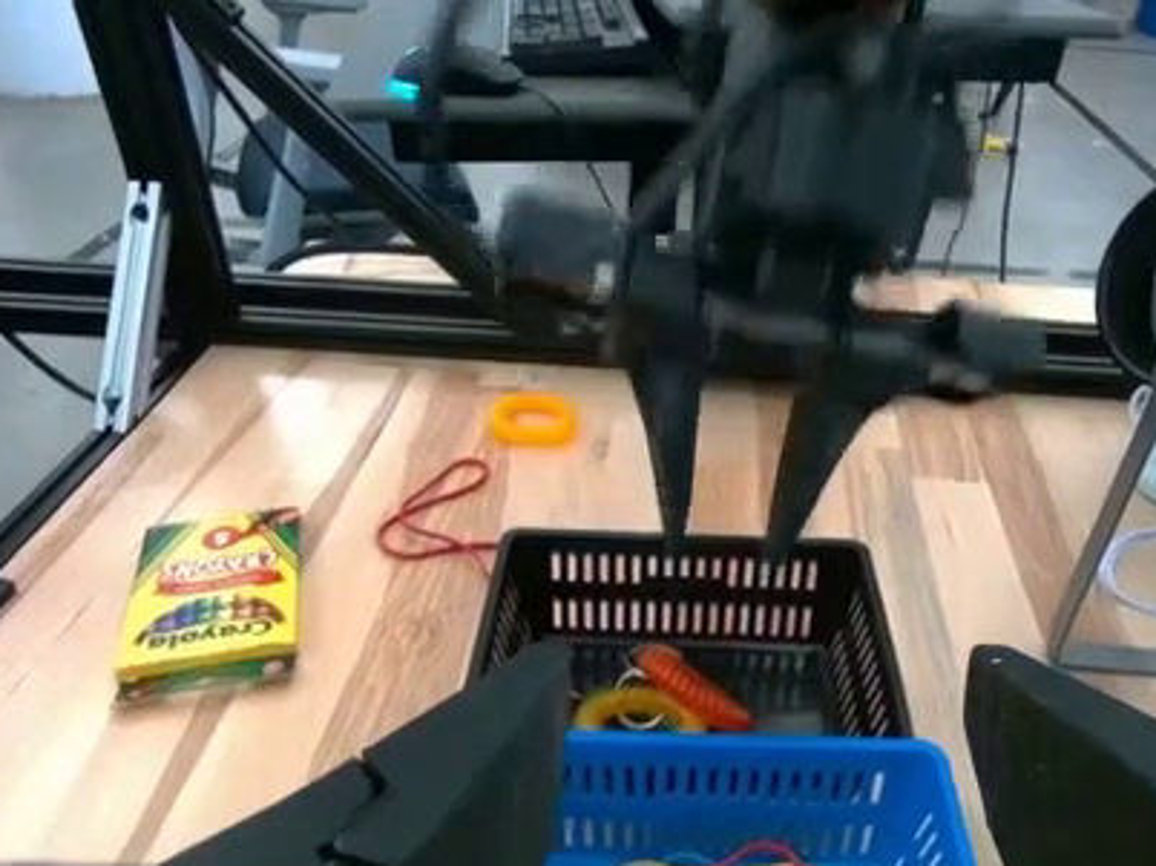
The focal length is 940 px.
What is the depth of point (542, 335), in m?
0.61
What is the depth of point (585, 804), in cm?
32.2
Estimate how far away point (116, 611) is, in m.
0.42
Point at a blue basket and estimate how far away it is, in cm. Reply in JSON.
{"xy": [668, 792], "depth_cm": 32.1}
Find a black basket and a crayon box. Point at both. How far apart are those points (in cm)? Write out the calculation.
Black basket: at (777, 628), depth ≈ 41.6 cm
Crayon box: at (214, 591), depth ≈ 42.1 cm
Gap in the image plane ≈ 25.5 cm
Depth gap = 42.1 - 41.6 = 0.5 cm
Total distance = √(gap in the image plane² + depth gap²) = √(25.5² + 0.5²) = 25.5 cm
